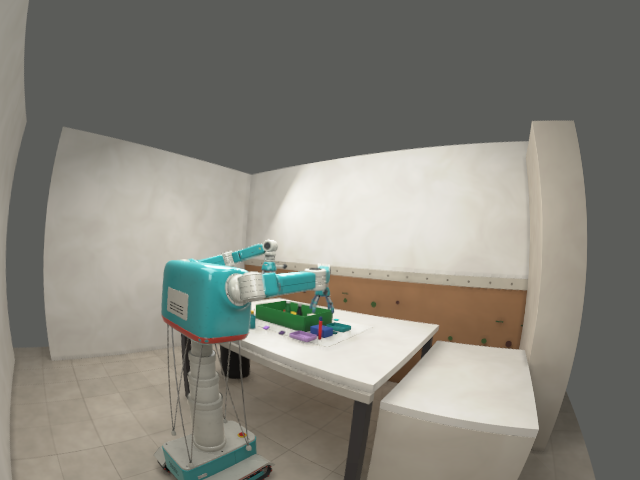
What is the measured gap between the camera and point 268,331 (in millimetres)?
1617

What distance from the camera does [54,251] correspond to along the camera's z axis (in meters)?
1.82

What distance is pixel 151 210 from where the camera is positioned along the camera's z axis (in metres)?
2.69

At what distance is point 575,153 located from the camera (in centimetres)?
115.4

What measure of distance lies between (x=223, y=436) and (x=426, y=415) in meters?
0.94

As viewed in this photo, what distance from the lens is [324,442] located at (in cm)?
151.0

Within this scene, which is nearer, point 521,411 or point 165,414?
point 521,411

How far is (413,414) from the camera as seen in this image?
95.3 centimetres

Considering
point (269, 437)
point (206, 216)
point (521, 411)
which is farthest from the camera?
point (206, 216)

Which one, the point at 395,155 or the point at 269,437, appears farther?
the point at 395,155

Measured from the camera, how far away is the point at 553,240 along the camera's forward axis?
49.04 inches

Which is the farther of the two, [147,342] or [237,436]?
[147,342]

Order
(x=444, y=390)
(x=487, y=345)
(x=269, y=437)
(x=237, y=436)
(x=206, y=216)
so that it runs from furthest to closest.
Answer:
1. (x=206, y=216)
2. (x=487, y=345)
3. (x=269, y=437)
4. (x=237, y=436)
5. (x=444, y=390)

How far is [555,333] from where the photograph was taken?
1.19 meters

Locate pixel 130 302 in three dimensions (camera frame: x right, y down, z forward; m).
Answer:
(-1.988, 0.656, 2.483)

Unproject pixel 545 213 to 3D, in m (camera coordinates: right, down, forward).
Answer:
(1.302, -0.153, 1.281)

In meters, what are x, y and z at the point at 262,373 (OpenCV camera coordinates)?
(-0.564, 1.309, 2.547)

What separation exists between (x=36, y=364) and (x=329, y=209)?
3.46 meters

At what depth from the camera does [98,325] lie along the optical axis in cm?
216.5

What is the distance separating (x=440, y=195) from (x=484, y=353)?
54.76 inches

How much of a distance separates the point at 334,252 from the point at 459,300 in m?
1.35

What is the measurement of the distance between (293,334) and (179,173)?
2430mm

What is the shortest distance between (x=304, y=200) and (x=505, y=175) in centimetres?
213.9
